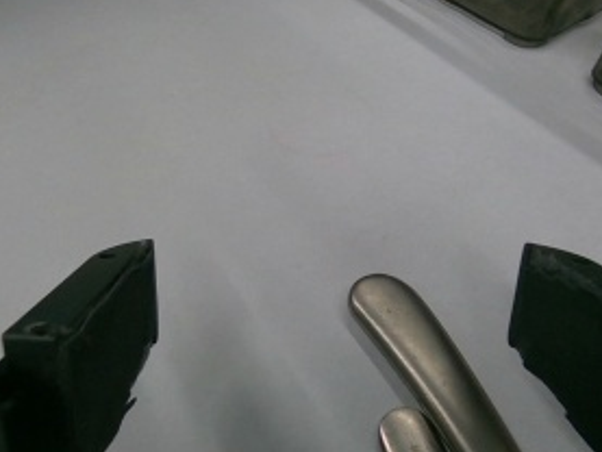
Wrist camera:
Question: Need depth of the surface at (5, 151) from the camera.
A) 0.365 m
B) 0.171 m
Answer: B

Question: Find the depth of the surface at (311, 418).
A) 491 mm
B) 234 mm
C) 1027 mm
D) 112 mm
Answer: D

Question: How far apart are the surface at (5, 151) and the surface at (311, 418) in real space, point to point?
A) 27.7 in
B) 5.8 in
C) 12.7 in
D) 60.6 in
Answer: B

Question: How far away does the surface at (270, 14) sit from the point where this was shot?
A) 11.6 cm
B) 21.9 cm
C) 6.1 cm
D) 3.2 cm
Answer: B

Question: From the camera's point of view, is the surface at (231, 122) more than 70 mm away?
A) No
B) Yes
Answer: B

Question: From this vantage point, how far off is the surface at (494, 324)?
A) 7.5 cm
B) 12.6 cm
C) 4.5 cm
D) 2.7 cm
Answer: B

